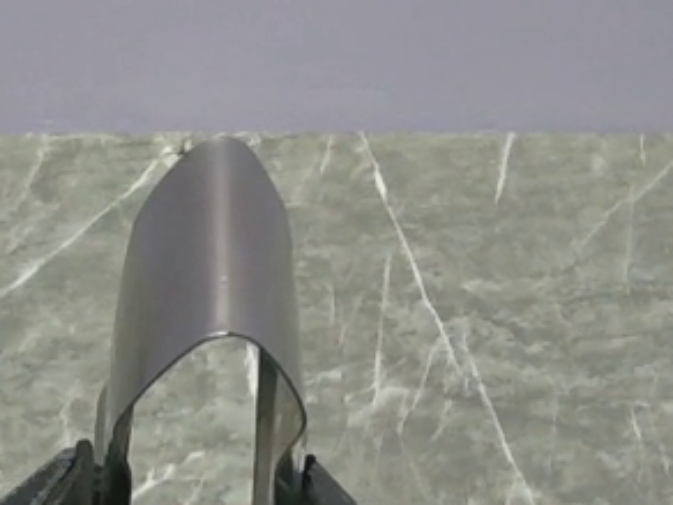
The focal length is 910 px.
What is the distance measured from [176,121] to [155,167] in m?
0.037

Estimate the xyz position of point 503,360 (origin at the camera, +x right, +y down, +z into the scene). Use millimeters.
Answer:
(81, 54, 454)

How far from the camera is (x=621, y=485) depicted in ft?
1.344

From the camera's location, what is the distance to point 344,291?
476 mm

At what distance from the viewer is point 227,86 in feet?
1.786

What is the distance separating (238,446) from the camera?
0.403m

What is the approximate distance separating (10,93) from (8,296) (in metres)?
0.143

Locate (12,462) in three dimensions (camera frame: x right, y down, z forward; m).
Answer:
(-0.145, 0.093, 0.384)

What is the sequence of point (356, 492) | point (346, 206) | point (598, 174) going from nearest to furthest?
point (356, 492), point (346, 206), point (598, 174)

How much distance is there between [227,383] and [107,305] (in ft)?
0.260

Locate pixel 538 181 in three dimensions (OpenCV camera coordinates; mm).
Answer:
(116, -40, 552)

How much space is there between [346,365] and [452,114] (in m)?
0.199

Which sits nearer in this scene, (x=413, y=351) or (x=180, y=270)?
(x=180, y=270)

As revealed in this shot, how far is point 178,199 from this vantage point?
15.0 cm

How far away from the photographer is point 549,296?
19.18 inches

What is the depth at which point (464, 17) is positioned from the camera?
1.748ft

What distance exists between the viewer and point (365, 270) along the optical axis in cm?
48.8

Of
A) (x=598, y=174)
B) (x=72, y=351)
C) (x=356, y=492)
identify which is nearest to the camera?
(x=356, y=492)

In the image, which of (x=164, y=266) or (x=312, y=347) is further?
(x=312, y=347)

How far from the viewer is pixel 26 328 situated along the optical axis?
0.438m

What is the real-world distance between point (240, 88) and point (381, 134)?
91 millimetres

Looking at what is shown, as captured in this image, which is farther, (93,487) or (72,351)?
(72,351)

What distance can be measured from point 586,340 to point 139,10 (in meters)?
0.296
